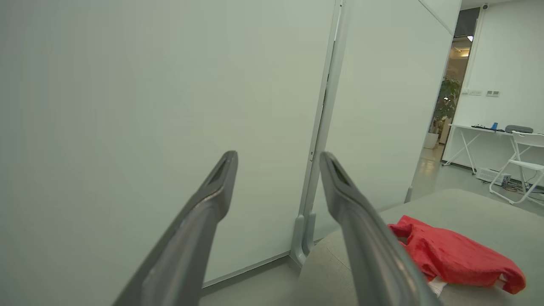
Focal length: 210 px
Guess how far pixel (195, 234) is from the lens.
A. 9 cm
B. 14 cm
C. 7 cm
D. 20 cm
C
Let me know whether pixel (428, 241) is farther from the camera than 30 cm.
A. Yes
B. No
A
how much further back is pixel (419, 136) compared to pixel (406, 84)
A. 24 cm
B. 42 cm
A
Where along the depth axis is pixel (139, 60), counting from the camera?
A. 24 cm
B. 66 cm
C. 15 cm
D. 40 cm
D
